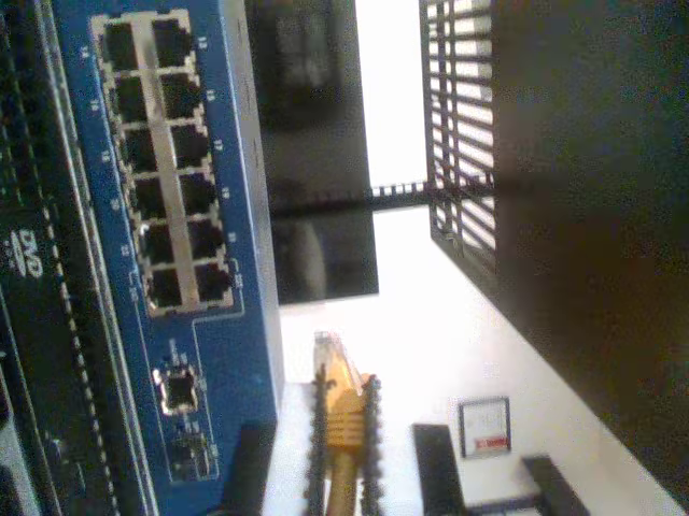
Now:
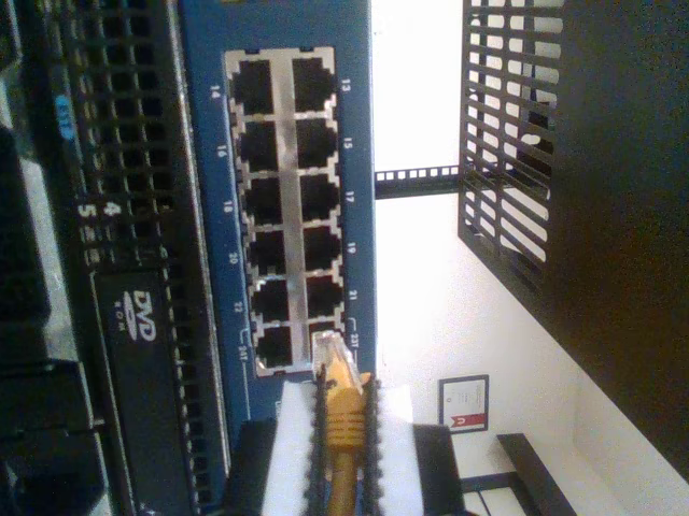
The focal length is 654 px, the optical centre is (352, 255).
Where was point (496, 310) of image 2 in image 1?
[512, 331]
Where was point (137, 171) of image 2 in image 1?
[13, 121]
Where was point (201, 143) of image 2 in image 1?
[75, 98]
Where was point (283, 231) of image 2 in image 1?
[160, 178]
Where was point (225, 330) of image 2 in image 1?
[115, 272]
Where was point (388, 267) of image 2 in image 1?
[400, 291]
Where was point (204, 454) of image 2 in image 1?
[99, 383]
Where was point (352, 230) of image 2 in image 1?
[224, 176]
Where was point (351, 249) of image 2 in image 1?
[225, 195]
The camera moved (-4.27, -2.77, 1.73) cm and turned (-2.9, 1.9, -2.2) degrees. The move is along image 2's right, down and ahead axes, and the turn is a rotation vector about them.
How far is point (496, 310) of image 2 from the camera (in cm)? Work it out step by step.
Same point in image 1: (512, 331)
Lens distortion: small
Without the rotation = (512, 331) rotated by (2.9, -1.9, 2.2) degrees = (486, 303)
Parallax in x = 486 - 496 = -10 px
Pixels from centre = 486 - 352 = 134 px
Depth = (focal length · move right - pixels from centre · move ahead) / parallax = (654 · (-4.27) - 134 · 1.73) / (-10) = (-2792.58 - 231.82) / (-10) = -3024.4 / (-10) = 302.4 cm
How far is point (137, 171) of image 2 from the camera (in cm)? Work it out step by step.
Same point in image 1: (13, 121)
Lens distortion: small
Without the rotation = (13, 121) rotated by (2.9, -1.9, 2.2) degrees = (-13, 70)
Parallax in x = -13 - 137 = -150 px
Pixels from centre = -13 - 352 = -365 px
Depth = (focal length · move right - pixels from centre · move ahead) / parallax = (654 · (-4.27) - (-365) · 1.73) / (-150) = (-2792.58 - (-631.45)) / (-150) = -2161.13 / (-150) = 14.4 cm
